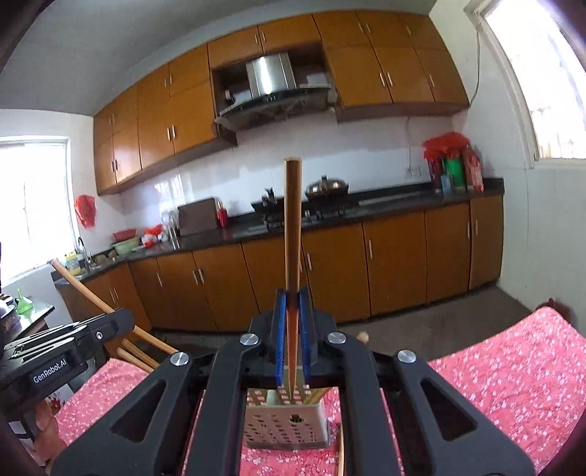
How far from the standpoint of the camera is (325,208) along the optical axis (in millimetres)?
1573

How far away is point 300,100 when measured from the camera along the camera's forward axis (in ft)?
4.563

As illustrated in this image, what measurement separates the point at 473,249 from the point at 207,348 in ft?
6.881

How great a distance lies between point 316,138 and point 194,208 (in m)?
1.265

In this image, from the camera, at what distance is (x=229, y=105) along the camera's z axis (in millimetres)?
1720

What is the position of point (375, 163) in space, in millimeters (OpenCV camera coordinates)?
(697, -628, 1746)

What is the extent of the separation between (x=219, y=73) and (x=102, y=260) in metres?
2.090

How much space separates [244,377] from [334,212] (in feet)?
4.795

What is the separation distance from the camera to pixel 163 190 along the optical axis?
6.728 ft

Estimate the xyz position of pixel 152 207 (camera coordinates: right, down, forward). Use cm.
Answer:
(-152.7, -33.0, 211.0)

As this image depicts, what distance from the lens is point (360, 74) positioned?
1260 millimetres

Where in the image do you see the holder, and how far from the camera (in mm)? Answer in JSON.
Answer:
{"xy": [286, 428], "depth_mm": 208}

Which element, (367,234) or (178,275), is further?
(178,275)

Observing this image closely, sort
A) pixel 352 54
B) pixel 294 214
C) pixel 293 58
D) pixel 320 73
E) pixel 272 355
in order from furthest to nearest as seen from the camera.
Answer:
pixel 320 73 > pixel 293 58 > pixel 352 54 > pixel 294 214 > pixel 272 355

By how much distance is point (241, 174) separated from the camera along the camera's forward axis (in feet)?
6.262

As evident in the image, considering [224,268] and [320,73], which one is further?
[320,73]

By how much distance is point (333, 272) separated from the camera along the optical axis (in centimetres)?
139.3

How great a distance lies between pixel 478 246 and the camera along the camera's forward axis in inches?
47.78
